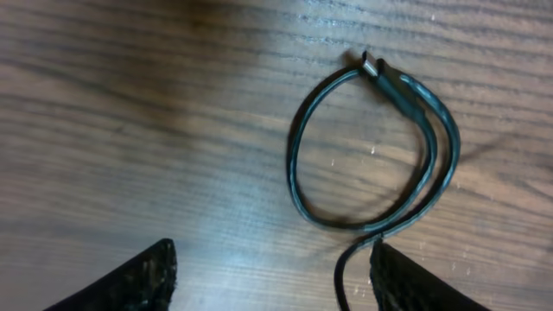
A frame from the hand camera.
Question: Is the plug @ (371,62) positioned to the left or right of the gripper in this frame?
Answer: right

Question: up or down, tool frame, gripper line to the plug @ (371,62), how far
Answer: 5.6 centimetres up

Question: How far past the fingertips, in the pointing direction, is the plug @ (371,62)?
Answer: 4.7 centimetres

